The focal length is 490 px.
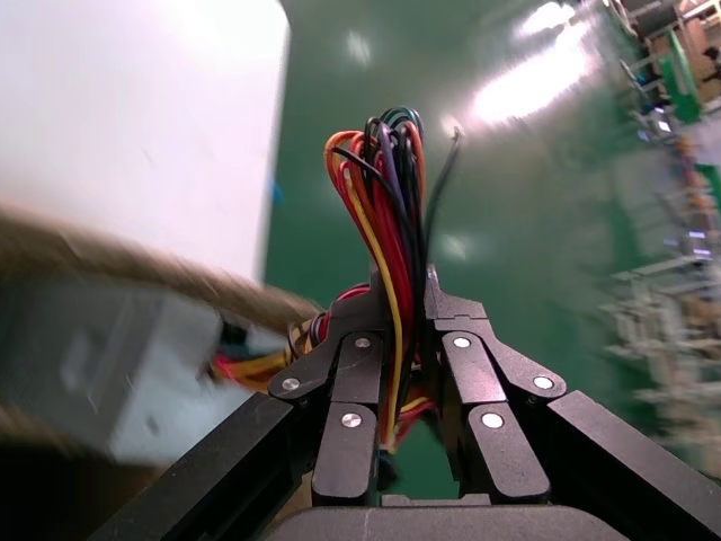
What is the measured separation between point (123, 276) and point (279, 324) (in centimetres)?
10.9

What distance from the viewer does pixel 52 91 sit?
537mm

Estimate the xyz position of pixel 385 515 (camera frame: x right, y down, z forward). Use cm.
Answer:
(0.3, 3.3, 6.5)

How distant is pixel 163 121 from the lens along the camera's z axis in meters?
0.623

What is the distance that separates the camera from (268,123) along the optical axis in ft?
2.465

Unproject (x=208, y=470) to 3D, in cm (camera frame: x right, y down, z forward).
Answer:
(-2.5, 3.3, 8.1)

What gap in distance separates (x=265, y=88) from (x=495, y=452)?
77.1 cm

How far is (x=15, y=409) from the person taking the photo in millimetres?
246

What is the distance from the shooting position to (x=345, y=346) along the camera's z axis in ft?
0.383

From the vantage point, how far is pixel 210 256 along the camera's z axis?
618 millimetres

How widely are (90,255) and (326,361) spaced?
0.702 feet

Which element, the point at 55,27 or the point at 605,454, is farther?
the point at 55,27

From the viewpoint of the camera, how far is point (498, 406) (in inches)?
3.64

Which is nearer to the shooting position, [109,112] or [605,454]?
[605,454]

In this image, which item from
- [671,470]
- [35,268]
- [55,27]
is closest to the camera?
[671,470]

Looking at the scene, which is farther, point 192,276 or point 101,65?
point 101,65

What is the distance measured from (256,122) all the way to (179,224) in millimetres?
223

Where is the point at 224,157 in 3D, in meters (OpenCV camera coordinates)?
(-0.186, -0.155, 0.676)

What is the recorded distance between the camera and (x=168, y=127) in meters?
0.626

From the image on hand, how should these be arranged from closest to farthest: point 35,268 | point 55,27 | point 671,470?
point 671,470, point 35,268, point 55,27

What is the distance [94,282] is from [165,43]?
0.496m

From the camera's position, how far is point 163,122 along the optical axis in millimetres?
623

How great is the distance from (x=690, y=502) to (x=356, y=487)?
1.97 inches
